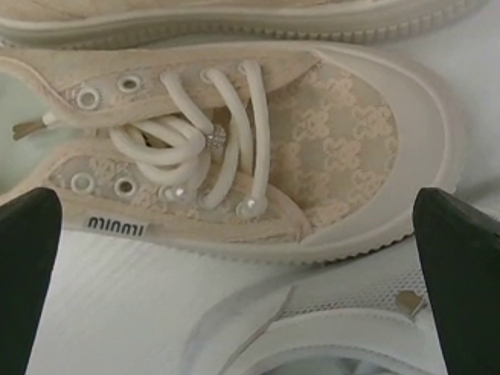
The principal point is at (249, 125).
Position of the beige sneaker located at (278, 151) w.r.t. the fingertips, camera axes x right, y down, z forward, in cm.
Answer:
(1.5, -1.0, 8.7)
